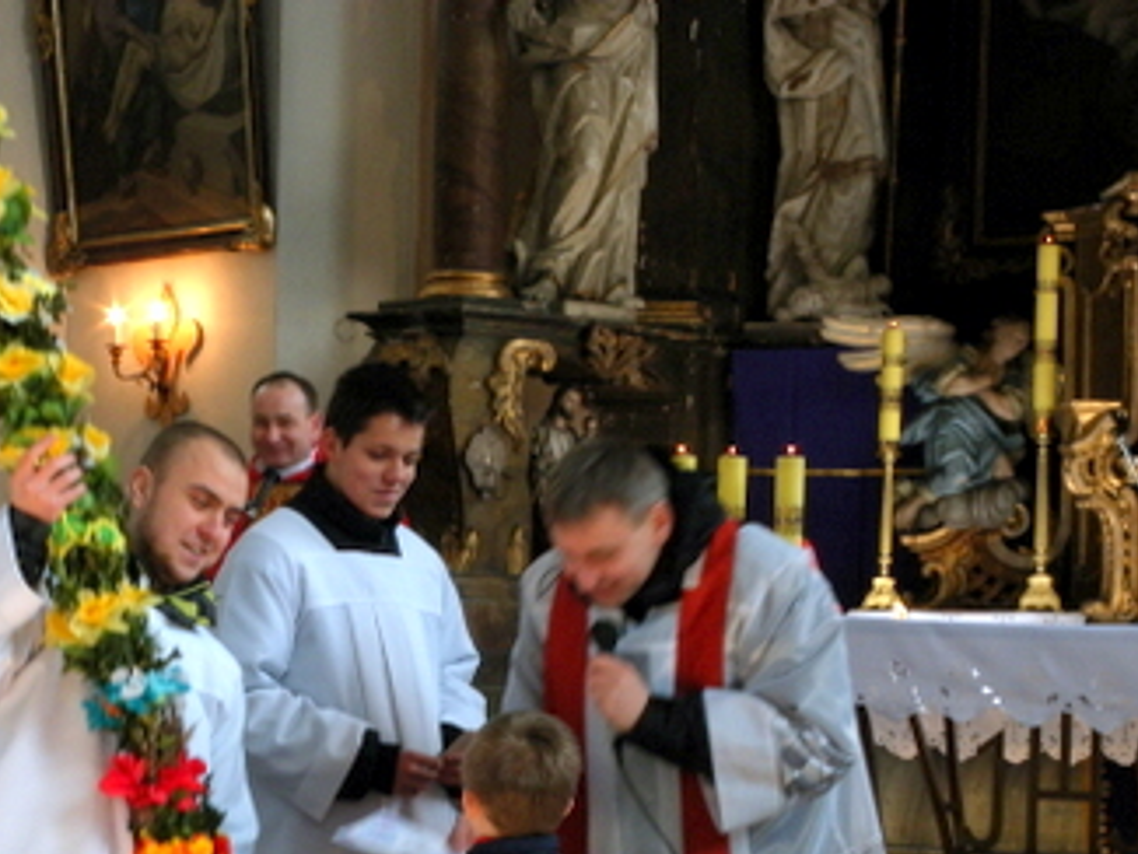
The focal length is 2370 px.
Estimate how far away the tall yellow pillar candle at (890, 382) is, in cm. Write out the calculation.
Endpoints: (893, 320), (889, 445)
Actual size ~ 37.7 cm
Size in pixels = sqrt((893 - 889)**2 + (445 - 320)**2) = 125 px
Depth = focal length * actual size / size in pixels = 2370 * 37.7 / 125 = 714.8 cm
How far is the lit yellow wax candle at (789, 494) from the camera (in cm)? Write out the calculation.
Endpoints: (791, 444), (789, 541)
Actual size ~ 25.6 cm
Size in pixels = sqrt((791 - 789)**2 + (541 - 444)**2) = 97 px
Depth = focal length * actual size / size in pixels = 2370 * 25.6 / 97 = 625.5 cm
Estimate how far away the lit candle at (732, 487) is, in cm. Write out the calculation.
Endpoints: (732, 445), (732, 518)
Actual size ~ 21.1 cm
Size in pixels = 518 - 445 = 73 px
Depth = focal length * actual size / size in pixels = 2370 * 21.1 / 73 = 685.0 cm
